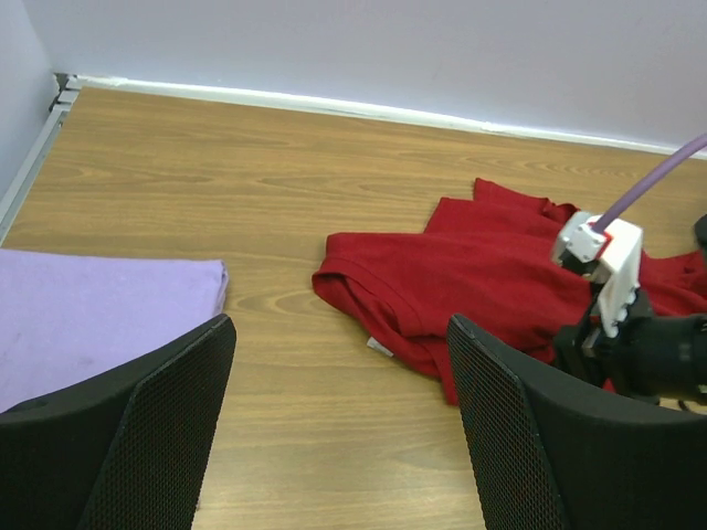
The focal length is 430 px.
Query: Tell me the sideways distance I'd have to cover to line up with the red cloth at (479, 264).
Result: Right 13.0 centimetres.
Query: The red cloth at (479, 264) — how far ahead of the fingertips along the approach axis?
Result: 20.0 centimetres.
